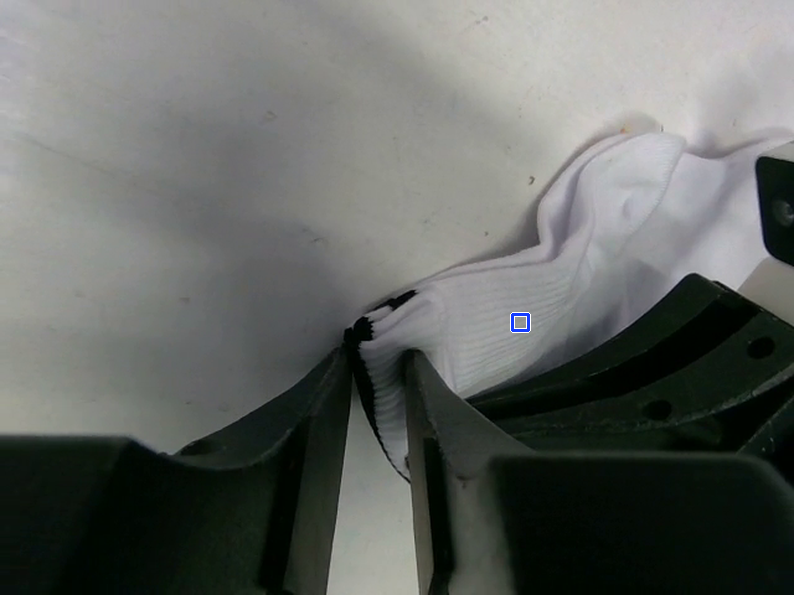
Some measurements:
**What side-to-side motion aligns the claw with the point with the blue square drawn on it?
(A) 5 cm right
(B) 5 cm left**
A

